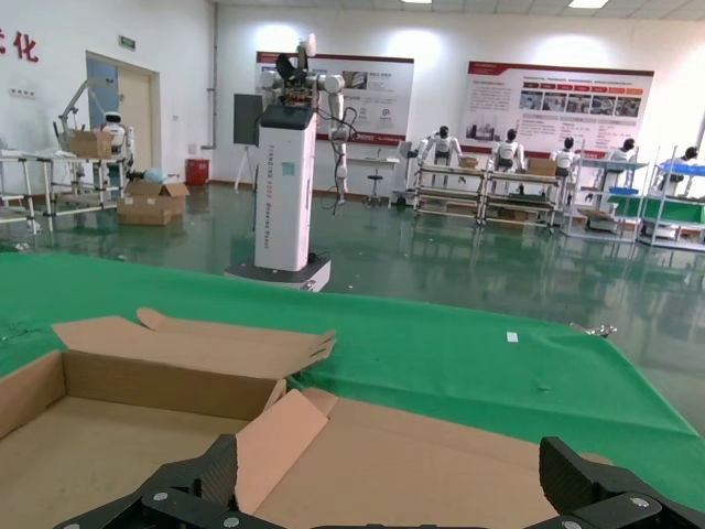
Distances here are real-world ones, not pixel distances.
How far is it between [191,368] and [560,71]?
6.87m

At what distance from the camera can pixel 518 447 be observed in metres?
0.43

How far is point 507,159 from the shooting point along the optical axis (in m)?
5.76

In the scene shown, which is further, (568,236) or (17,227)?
(568,236)

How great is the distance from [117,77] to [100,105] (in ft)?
1.76

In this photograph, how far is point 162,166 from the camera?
20.767ft

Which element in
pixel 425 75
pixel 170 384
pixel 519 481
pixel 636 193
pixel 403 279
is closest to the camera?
pixel 519 481

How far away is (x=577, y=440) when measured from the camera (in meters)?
0.45

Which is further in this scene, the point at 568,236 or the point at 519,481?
the point at 568,236

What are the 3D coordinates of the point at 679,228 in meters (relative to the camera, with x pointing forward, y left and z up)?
(5.233, -3.976, 0.472)

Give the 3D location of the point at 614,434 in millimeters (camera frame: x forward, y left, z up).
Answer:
(465, -282, -182)

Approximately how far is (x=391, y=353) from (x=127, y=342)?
1.138 feet

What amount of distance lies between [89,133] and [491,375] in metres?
5.30

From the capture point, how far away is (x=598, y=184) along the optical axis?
18.684 feet

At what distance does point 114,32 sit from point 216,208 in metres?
2.49

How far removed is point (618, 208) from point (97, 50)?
675.6 cm

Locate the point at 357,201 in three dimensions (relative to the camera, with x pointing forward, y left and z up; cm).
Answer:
(676.8, -4.0, 103.2)

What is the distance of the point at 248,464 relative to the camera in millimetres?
318

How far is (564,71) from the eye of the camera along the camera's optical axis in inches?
233.30

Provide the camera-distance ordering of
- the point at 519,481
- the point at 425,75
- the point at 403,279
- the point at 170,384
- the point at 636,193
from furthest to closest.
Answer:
the point at 425,75 > the point at 636,193 > the point at 403,279 > the point at 170,384 > the point at 519,481

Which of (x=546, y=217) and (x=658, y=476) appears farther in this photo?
(x=546, y=217)

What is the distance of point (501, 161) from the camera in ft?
19.01

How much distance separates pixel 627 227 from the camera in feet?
18.28
